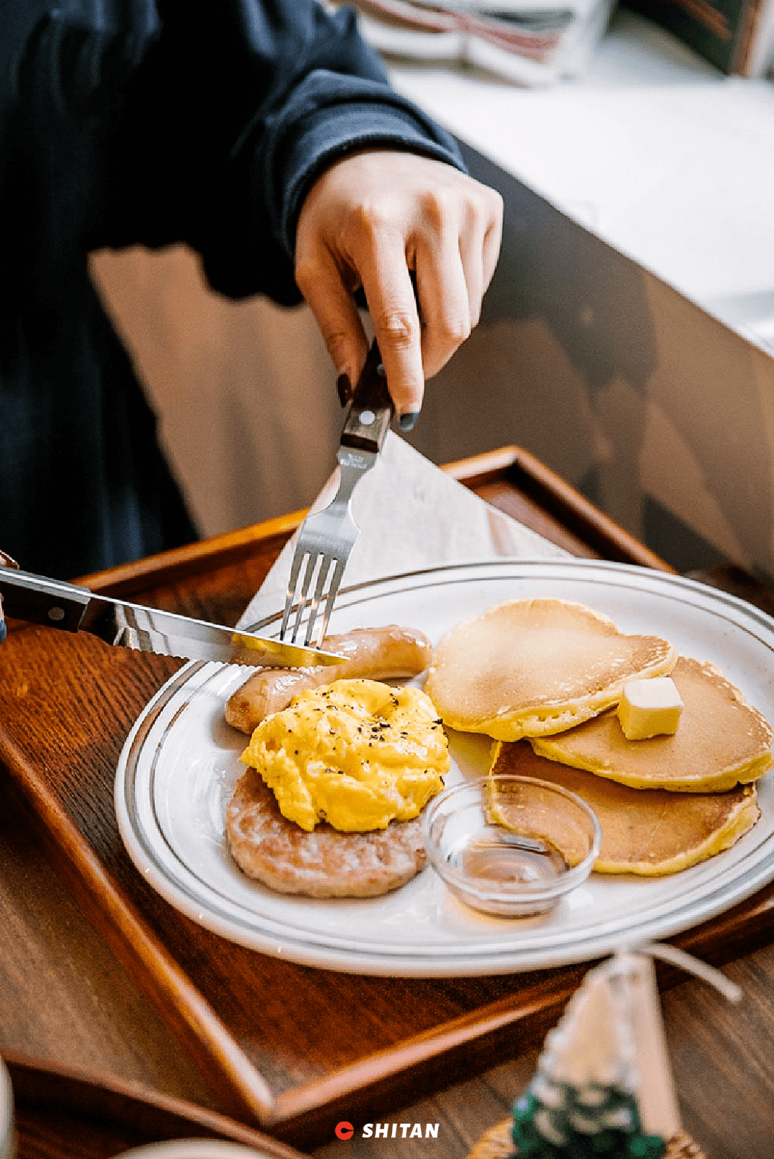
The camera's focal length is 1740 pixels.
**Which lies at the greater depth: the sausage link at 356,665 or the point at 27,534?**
I'd go with the point at 27,534.

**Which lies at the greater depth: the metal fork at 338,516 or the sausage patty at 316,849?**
I'd go with the metal fork.

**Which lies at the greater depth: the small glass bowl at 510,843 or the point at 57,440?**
I'd go with the point at 57,440.

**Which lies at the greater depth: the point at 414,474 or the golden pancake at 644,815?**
I'd go with the point at 414,474.

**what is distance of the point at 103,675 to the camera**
The depth is 0.76 m.

